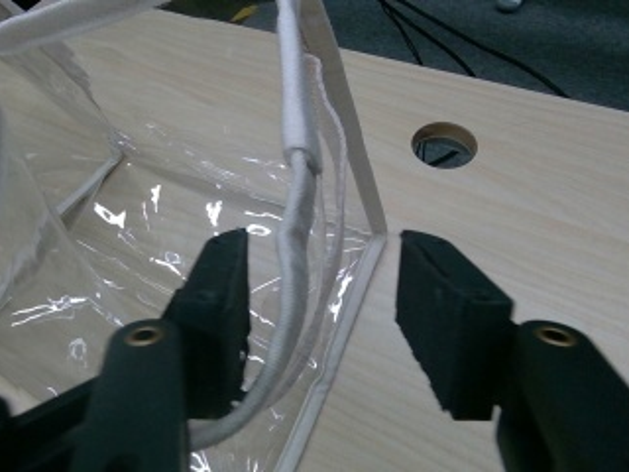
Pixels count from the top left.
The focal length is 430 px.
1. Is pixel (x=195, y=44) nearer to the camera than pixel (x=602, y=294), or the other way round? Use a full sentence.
Of pixel (x=602, y=294) and pixel (x=195, y=44), the lower depth value goes to pixel (x=602, y=294).
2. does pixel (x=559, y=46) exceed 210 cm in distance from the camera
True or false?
false
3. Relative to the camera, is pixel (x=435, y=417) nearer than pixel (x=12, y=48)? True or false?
false
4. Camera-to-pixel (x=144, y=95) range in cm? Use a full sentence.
In camera coordinates, pixel (x=144, y=95) has a depth of 41.2 cm.
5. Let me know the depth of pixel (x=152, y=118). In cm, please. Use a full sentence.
From the lens, pixel (x=152, y=118) is about 39.3 cm away.
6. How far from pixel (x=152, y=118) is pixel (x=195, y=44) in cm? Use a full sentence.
The distance of pixel (x=195, y=44) from pixel (x=152, y=118) is about 11.4 cm.
